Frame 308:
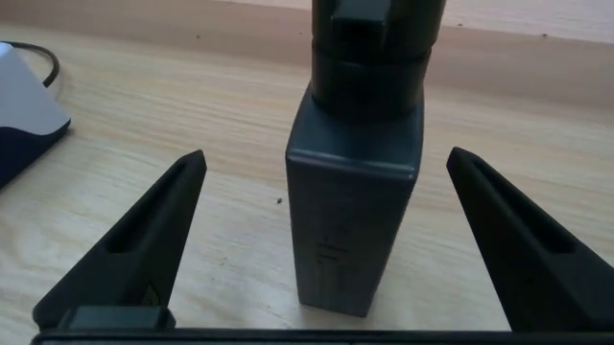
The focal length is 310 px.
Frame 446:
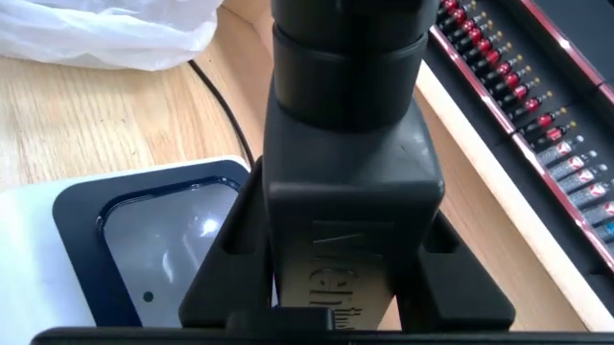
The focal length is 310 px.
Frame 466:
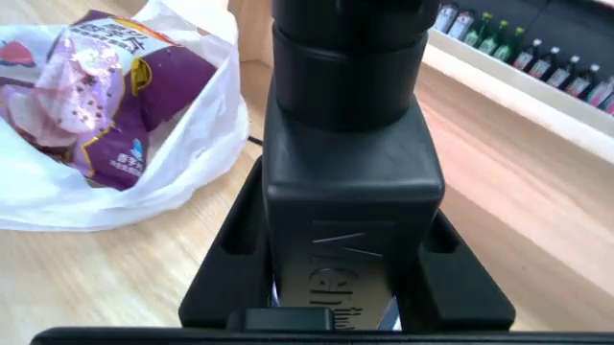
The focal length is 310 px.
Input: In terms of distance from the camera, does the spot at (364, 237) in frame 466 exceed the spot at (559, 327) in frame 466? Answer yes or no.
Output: No.
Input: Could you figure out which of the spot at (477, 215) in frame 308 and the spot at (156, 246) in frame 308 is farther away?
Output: spot at (477, 215) in frame 308
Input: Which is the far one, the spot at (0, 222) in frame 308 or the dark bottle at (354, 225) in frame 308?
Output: spot at (0, 222) in frame 308
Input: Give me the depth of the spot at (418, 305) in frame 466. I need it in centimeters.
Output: 8
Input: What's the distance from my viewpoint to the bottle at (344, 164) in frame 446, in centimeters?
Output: 6
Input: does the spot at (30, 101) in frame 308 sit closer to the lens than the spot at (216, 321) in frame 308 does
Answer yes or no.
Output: No.
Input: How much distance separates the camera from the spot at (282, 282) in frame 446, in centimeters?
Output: 8
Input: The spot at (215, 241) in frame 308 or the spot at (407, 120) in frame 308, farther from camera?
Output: spot at (215, 241) in frame 308
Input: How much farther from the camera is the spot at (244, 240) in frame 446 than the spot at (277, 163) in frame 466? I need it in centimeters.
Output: 2
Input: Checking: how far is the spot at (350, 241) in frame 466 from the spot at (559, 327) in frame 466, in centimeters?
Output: 43
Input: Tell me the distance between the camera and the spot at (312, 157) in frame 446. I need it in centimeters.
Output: 6
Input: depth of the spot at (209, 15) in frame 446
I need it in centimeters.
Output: 29
